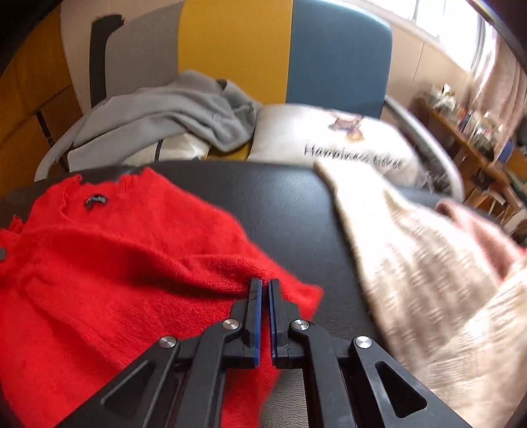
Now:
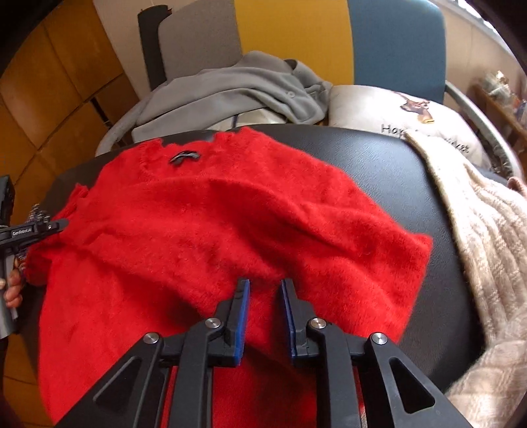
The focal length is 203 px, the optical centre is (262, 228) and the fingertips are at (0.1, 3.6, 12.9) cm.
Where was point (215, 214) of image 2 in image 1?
[111, 272]
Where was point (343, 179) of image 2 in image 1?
[228, 226]
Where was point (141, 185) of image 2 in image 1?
[58, 234]
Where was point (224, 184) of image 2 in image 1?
[114, 245]
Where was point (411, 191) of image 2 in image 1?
[311, 229]
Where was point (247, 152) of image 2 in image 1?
[144, 199]
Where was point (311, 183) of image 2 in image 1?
[196, 234]
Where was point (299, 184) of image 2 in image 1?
[184, 236]
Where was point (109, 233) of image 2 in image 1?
[38, 278]
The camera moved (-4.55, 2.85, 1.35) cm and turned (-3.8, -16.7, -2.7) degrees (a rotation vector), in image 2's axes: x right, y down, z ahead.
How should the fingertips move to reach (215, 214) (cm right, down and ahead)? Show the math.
In image 1: (111, 272)
Lens distortion: too large to triangulate
Depth by eye ≈ 15.4 cm
Right of the camera = (x - centre x) × depth / focal length = (215 - 262) × 15.4 / 203 = -3.6 cm
Down from the camera = (y - centre y) × depth / focal length = (214 - 228) × 15.4 / 203 = -1.1 cm
From the fingertips = (right, down, depth) - fingertips = (-3.6, -1.1, 15.4) - (0.1, 3.6, 12.9) = (-3.7, -4.7, 2.5) cm
Between the fingers? no
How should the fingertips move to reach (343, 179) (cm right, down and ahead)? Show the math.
In image 1: (228, 226)
Lens distortion: too large to triangulate
Depth by eye ≈ 16.2 cm
Right of the camera ≈ 7.0 cm
Down from the camera ≈ -4.2 cm
From the fingertips = (right, down, depth) - fingertips = (7.0, -4.2, 16.2) - (0.1, 3.6, 12.9) = (6.9, -7.8, 3.3) cm
Between the fingers? no
